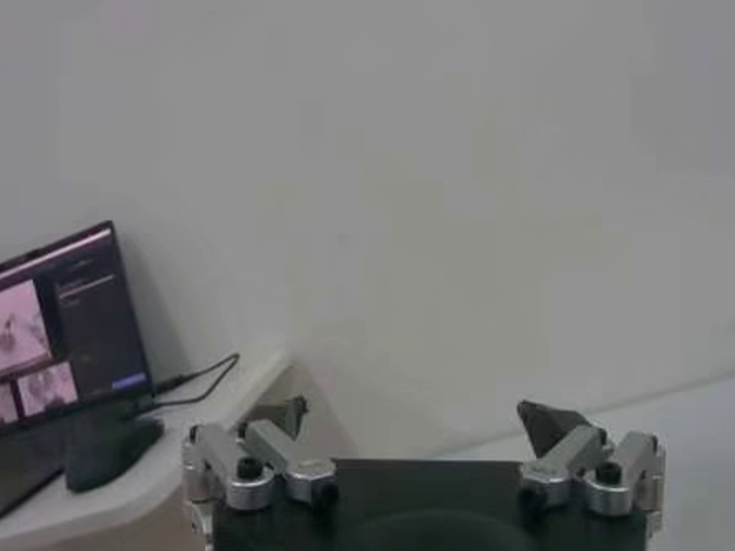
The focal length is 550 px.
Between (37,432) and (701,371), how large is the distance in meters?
0.873

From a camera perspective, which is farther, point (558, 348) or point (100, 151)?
point (100, 151)

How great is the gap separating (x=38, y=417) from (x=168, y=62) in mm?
528

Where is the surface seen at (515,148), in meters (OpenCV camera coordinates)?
(0.176, -0.151, 0.637)

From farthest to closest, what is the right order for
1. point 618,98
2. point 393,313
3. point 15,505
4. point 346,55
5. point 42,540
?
point 393,313, point 346,55, point 618,98, point 15,505, point 42,540

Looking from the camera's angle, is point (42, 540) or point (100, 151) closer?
point (42, 540)

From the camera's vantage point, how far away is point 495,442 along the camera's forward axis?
703mm

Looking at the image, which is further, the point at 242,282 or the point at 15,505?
the point at 242,282

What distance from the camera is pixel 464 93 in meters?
0.636

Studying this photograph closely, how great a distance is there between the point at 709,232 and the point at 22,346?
0.924m

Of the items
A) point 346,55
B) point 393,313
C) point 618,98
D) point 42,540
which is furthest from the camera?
point 393,313

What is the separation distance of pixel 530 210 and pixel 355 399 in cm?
34.1

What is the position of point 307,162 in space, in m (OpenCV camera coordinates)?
(-0.075, -0.142, 0.693)

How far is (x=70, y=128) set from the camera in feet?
2.469

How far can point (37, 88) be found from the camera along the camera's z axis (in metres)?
0.750

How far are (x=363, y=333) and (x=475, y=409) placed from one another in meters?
0.179

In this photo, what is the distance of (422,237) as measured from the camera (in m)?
0.682

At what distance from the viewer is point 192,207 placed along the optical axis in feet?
2.426

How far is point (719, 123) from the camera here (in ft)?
1.922

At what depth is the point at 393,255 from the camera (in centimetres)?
69.5

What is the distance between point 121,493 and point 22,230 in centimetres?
51.2

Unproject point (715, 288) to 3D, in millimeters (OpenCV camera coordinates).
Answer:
(412, 16, 620)

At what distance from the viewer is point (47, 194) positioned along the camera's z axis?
78.3cm
